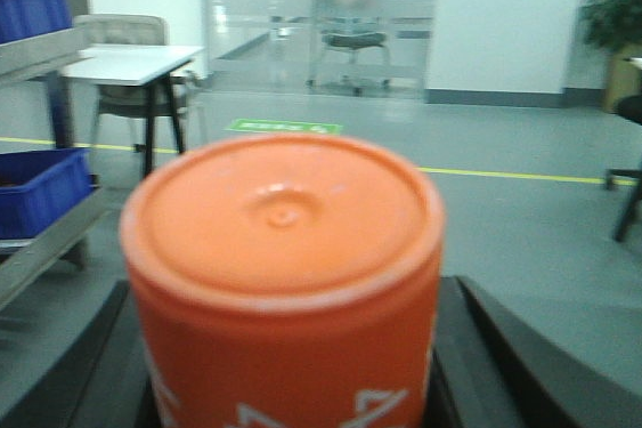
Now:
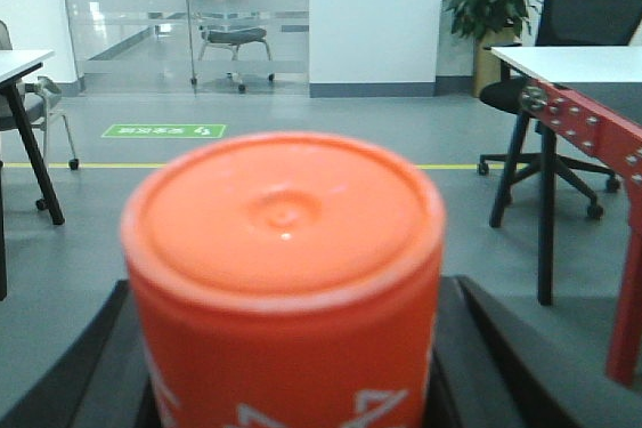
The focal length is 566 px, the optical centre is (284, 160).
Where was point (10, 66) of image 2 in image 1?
[170, 60]
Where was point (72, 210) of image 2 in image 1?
hidden
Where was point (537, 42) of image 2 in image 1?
out of view
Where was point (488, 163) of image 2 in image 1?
[615, 178]
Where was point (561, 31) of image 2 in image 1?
out of view
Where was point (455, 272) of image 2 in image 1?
[573, 284]
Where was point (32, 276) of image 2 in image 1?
hidden
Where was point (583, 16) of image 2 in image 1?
out of view
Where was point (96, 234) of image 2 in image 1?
hidden
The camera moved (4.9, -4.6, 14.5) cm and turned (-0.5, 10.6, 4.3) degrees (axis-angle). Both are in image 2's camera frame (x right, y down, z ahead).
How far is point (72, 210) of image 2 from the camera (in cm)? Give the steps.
Same point in image 1: hidden, so can't triangulate
Depth by eye ~ 263.4 cm
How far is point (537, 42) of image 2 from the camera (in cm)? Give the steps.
Same point in image 1: out of view, so can't triangulate
Depth by eye ~ 284.6 cm
